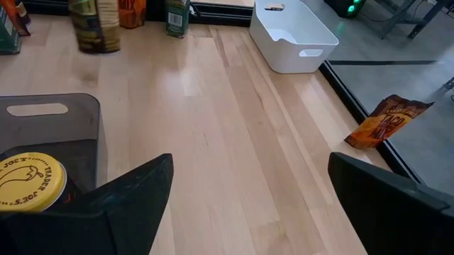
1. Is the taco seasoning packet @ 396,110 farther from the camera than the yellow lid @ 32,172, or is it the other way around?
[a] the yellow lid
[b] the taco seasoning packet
b
